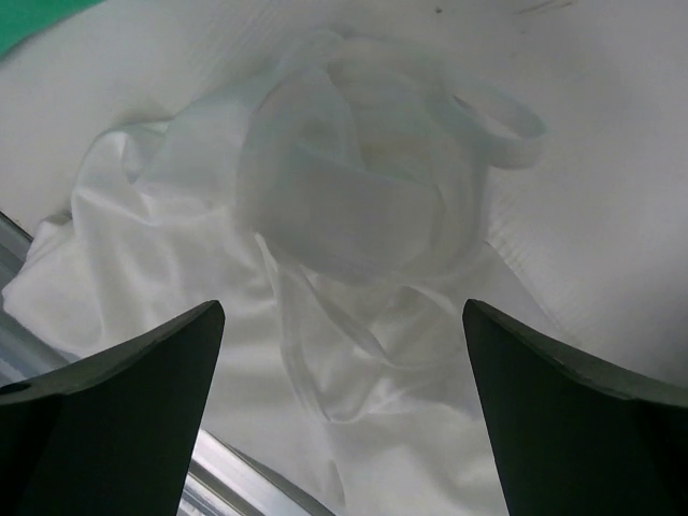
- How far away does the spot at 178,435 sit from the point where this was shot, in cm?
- 11.4cm
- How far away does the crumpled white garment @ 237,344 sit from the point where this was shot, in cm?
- 20.6cm
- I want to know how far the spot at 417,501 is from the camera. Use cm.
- 22.4cm
